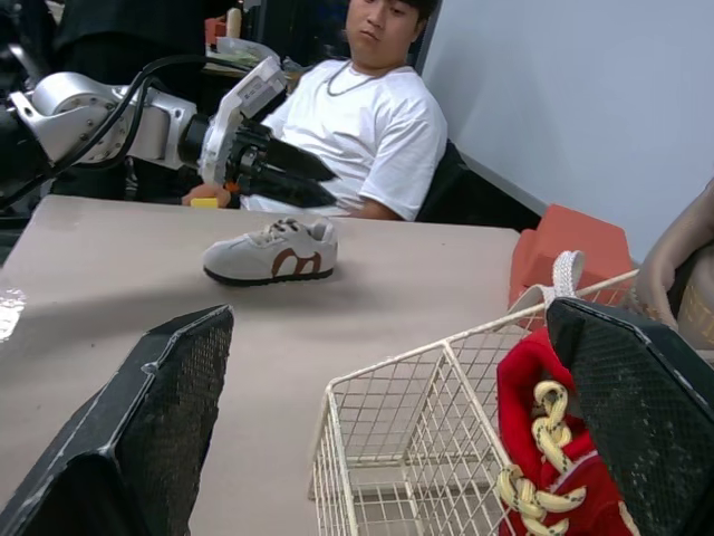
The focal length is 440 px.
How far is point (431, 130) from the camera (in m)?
0.910
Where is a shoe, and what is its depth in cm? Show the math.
Pixel: (291, 250)
Endpoints: (203, 259), (337, 245)
Apparent size = √((337 − 203)² + (259 − 245)²) = 135 px
Physical size ≈ 15.3 cm
Depth = focal length × physical size ÷ apparent size = 440 × 15.3 ÷ 135 = 49.9 cm
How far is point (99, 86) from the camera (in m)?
0.366
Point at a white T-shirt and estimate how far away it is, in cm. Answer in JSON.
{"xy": [377, 133], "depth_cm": 91.9}
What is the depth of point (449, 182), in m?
0.910
